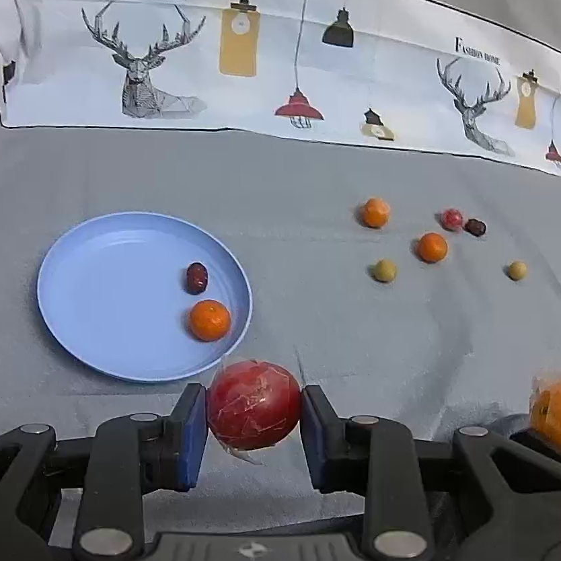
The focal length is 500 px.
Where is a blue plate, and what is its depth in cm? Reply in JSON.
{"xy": [110, 291], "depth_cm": 45.2}
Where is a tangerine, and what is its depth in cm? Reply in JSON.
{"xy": [209, 320], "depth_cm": 43.5}
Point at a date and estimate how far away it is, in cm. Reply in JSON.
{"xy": [196, 278], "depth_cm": 47.4}
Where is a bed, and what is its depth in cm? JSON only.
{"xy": [406, 338], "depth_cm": 50.2}
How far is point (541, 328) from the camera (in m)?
0.56
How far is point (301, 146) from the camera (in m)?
0.70
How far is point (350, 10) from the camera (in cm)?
72.6
